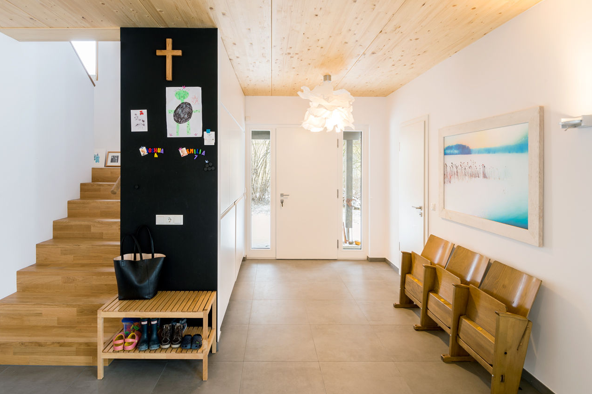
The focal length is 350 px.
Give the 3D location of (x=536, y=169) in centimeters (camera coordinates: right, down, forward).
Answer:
(154, -18, 229)

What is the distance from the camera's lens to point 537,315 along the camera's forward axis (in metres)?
2.35

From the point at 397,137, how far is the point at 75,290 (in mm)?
4098

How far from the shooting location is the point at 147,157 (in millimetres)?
2597

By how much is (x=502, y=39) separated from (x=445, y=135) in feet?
3.29

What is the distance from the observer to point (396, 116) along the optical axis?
4.81 meters

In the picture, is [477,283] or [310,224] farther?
[310,224]

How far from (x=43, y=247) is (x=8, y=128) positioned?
3.47 feet

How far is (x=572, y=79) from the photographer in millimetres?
2067

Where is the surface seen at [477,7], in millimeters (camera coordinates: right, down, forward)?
(1188, -1248, 2287)

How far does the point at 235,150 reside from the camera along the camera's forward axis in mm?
3966

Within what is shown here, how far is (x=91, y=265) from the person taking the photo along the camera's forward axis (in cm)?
301

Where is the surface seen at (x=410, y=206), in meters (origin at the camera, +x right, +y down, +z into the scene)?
(1.42, 0.11, 4.37)

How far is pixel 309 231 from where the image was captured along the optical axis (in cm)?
543

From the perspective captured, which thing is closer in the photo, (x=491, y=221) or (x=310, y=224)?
(x=491, y=221)

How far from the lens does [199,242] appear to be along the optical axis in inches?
105

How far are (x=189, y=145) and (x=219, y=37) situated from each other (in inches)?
35.0

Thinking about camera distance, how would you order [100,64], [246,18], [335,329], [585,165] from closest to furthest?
[585,165] < [246,18] < [335,329] < [100,64]

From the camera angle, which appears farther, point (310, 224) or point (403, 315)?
point (310, 224)

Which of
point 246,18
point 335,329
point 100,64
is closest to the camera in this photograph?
point 246,18

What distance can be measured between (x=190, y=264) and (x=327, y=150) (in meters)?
3.23

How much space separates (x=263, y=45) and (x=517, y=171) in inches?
87.5

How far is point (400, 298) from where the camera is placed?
12.0 feet
